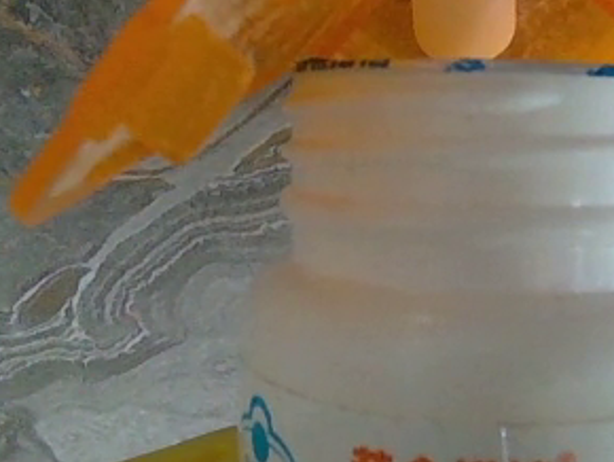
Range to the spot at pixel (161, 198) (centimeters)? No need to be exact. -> 13 cm
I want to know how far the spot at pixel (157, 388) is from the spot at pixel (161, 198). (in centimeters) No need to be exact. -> 4 cm
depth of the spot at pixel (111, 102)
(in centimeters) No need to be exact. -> 9 cm
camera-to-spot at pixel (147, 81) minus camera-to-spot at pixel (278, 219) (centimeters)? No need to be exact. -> -4 cm
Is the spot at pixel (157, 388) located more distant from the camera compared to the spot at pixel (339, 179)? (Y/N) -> Y
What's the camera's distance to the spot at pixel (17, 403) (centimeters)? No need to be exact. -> 15 cm
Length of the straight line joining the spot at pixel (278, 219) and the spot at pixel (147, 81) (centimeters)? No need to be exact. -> 5 cm
